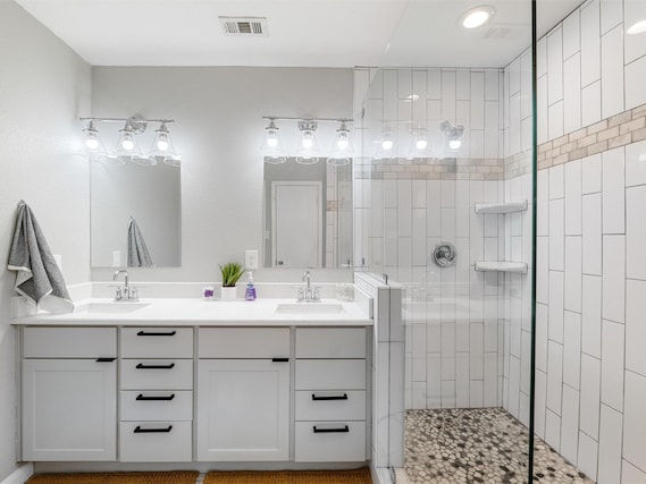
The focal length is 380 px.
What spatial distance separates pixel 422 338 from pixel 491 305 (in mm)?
447

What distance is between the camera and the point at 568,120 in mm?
1751

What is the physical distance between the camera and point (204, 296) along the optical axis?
7.62 feet

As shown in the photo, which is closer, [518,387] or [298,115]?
[518,387]

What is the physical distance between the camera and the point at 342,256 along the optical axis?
2399 mm

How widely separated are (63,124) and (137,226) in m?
0.70

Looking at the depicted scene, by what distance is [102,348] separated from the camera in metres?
1.77

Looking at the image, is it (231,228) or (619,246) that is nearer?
(619,246)

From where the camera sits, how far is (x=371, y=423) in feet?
6.01

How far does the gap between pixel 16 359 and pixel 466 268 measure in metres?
2.05

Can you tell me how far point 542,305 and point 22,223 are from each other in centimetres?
246

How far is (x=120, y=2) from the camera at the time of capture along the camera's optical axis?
1764 mm

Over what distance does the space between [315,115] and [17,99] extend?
1.55 metres

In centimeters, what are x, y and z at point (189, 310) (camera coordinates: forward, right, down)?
(202, -73, 37)

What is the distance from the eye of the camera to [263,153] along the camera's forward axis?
7.79ft

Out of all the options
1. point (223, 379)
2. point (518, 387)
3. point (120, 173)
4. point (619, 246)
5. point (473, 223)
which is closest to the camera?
point (518, 387)

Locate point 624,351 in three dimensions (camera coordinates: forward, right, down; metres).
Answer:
(1.50, 1.16, 0.42)

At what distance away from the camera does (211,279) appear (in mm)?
2388

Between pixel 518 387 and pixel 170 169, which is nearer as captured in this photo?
pixel 518 387

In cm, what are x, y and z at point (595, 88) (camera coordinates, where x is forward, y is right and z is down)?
(162, 113, -64)

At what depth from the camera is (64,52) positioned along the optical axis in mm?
2095

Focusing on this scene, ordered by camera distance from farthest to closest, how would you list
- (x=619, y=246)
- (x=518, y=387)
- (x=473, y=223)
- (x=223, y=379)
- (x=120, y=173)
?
(x=120, y=173) > (x=223, y=379) > (x=619, y=246) > (x=473, y=223) > (x=518, y=387)

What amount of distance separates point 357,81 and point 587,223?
1.50 metres
